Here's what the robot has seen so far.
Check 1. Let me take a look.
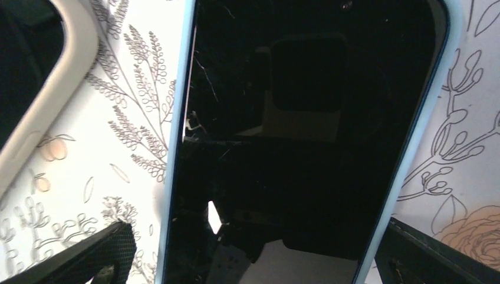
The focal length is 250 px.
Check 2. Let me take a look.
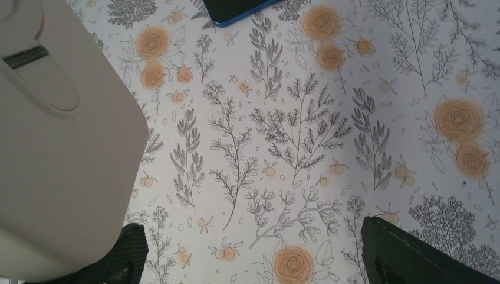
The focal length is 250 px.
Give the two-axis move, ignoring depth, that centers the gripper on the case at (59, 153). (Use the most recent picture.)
0.049 m left / 0.043 m up.
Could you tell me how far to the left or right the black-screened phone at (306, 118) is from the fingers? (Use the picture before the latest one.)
0.017 m right.
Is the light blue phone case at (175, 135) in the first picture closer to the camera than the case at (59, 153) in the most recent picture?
No.
